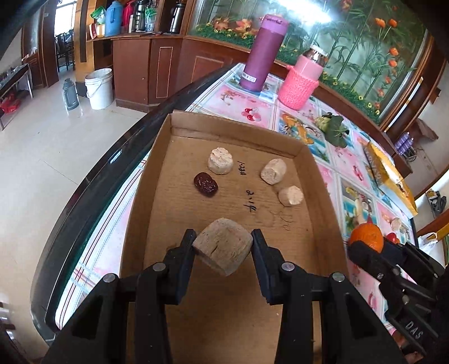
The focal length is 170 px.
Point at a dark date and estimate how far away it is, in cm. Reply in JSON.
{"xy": [204, 183], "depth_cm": 18.0}
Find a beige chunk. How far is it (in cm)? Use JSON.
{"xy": [223, 244], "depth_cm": 10.2}
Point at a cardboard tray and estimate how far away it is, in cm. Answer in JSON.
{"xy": [223, 321], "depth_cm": 11.9}
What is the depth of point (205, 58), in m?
1.028
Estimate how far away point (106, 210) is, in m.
0.148
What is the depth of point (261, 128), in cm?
23.0
